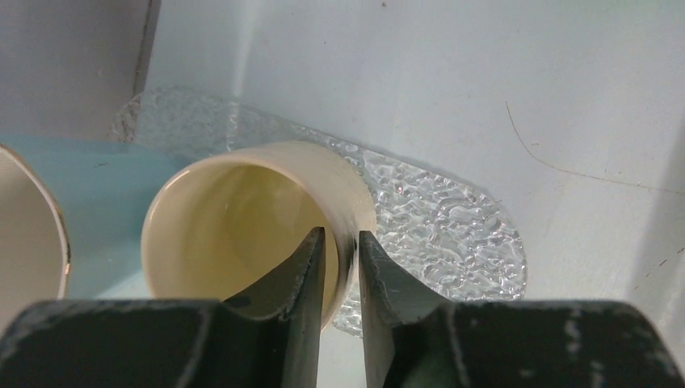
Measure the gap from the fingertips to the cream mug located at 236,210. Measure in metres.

0.10 m

